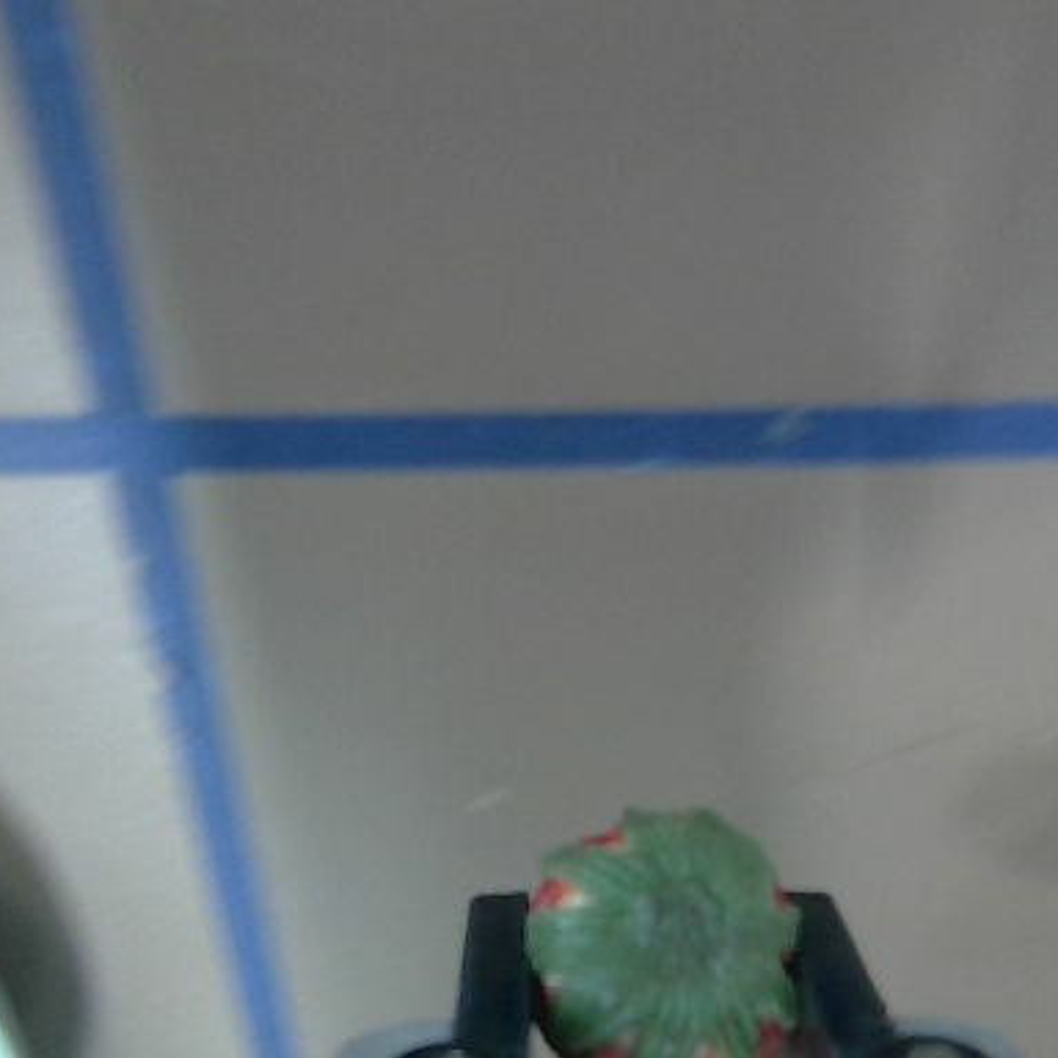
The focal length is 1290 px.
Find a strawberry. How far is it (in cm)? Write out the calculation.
Pixel: (659, 916)
Edge pixels: (530, 960), (786, 960)
Size in pixels = 786 - 530 = 256 px
Real size ≈ 2.6 cm
Depth = focal length · real size / size in pixels = 1290 · 2.6 / 256 = 13.1 cm
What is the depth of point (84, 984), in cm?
25.0
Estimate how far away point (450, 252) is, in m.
0.18
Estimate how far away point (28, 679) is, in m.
0.21
